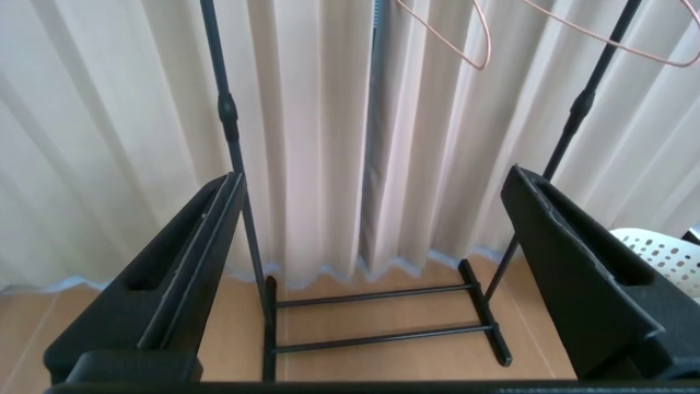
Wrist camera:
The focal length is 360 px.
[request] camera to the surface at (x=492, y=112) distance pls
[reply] 1006 mm
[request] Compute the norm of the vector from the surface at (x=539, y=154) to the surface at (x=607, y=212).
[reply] 515 mm
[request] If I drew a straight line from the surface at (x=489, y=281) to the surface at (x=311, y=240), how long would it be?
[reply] 718 mm
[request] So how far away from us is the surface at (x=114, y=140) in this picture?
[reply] 899 mm
